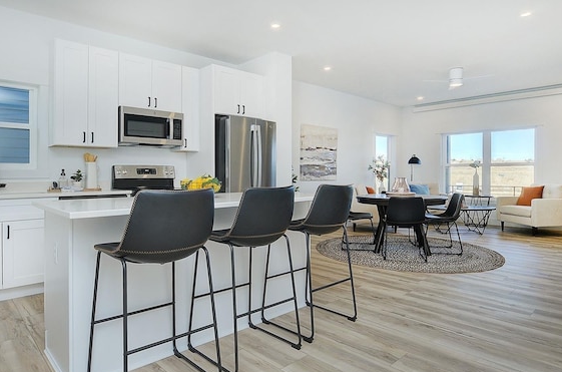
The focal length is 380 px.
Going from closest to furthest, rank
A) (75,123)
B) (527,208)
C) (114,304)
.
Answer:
(114,304) → (75,123) → (527,208)

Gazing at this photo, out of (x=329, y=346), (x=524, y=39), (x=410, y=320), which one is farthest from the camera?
(x=524, y=39)

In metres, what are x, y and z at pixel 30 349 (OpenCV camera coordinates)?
(-1.50, 0.98, 2.25)

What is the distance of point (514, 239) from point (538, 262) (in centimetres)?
181

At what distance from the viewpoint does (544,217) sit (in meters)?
6.50

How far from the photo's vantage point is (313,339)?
2404mm

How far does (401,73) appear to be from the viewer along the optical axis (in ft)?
20.2

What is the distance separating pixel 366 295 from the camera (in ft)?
10.9

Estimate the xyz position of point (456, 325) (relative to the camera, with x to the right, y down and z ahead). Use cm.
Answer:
(121, 96, 268)

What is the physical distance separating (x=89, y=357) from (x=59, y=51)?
10.00 feet

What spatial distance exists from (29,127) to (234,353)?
10.7 feet

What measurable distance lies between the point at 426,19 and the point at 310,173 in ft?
11.2

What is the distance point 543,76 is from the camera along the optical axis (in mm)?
6408

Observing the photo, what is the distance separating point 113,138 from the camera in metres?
4.05

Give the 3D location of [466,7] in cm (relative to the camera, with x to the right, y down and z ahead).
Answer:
(179, -172, 370)

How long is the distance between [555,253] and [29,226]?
20.2ft

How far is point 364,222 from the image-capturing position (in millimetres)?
7927

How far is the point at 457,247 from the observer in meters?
5.56

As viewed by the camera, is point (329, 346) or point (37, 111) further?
point (37, 111)

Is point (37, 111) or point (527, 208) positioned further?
point (527, 208)

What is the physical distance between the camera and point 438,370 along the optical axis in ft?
6.73

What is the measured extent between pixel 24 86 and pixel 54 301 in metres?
2.73

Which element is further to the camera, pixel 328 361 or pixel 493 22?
pixel 493 22
